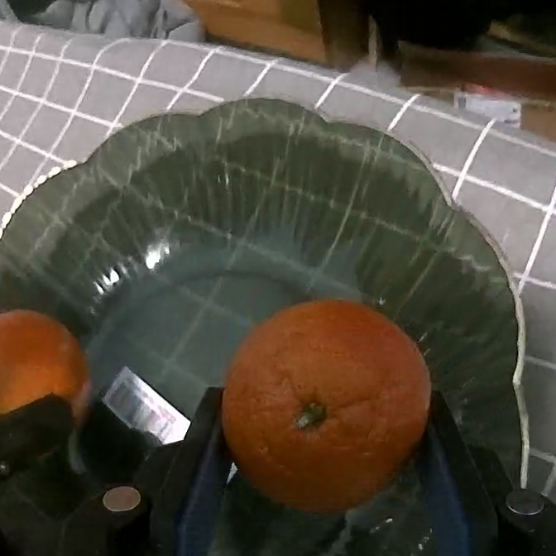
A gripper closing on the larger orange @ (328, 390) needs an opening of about 4.0 cm.
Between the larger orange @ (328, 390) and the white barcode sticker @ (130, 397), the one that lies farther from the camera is the white barcode sticker.
